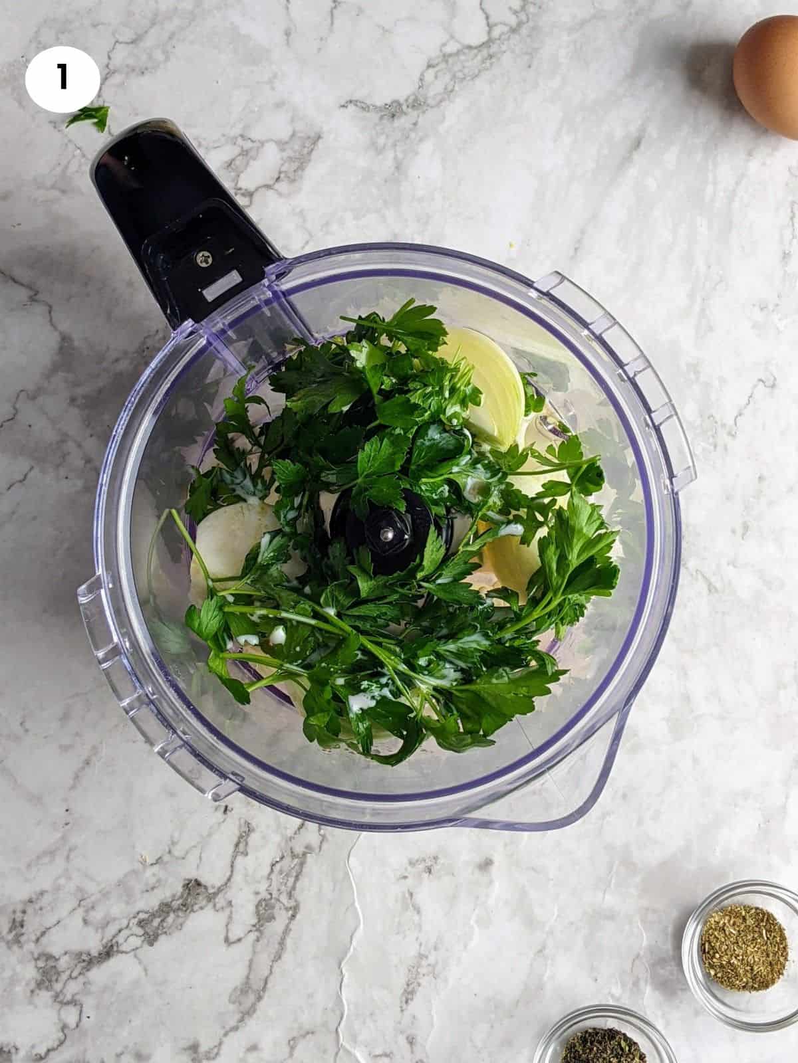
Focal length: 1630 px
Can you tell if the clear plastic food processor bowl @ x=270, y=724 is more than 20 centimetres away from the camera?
yes
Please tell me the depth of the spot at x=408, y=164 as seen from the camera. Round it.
55 centimetres
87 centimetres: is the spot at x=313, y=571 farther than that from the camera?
no
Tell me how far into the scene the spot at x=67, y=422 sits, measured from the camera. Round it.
54 centimetres
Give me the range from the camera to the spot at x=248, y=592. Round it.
43 centimetres
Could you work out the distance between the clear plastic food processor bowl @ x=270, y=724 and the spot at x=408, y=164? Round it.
20 centimetres
